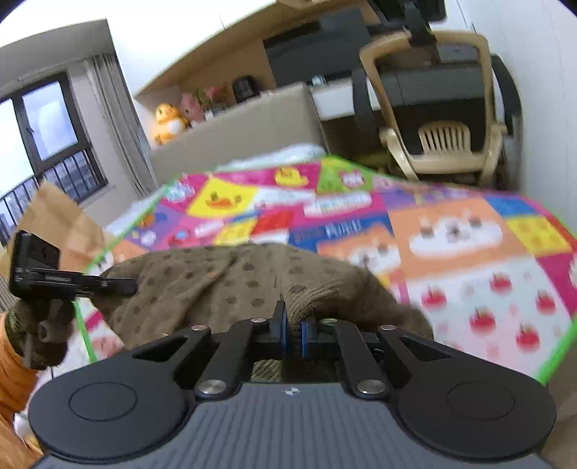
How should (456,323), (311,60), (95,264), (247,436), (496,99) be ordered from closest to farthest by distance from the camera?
(247,436), (456,323), (95,264), (496,99), (311,60)

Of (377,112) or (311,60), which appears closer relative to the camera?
(377,112)

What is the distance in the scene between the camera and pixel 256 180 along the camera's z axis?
92.9 cm

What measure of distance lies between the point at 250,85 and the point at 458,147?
1.549 m

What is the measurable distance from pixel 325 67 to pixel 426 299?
160.7cm

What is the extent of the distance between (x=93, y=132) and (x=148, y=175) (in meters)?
0.847

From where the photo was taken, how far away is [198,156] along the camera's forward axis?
1670 millimetres

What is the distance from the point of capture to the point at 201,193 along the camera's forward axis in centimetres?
83.9

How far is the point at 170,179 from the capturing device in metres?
1.896

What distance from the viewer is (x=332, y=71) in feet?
4.558

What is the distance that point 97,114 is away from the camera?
2.096m

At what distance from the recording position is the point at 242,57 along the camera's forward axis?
5.406 ft

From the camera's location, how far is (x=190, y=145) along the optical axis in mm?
1656

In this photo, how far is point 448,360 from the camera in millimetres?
62

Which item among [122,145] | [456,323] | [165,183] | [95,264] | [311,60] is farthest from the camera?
[122,145]

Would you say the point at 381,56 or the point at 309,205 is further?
the point at 381,56

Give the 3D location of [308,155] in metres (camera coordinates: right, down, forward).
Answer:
(0.067, -0.409, 1.184)

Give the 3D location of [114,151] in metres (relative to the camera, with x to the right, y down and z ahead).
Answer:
(-1.940, -1.022, 2.332)

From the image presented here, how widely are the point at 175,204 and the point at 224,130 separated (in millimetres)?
904

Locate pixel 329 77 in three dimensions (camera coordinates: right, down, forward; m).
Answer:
(0.219, -1.032, 1.413)

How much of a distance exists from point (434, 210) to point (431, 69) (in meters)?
0.597

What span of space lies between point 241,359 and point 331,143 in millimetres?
1486

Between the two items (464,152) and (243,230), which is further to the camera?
(464,152)
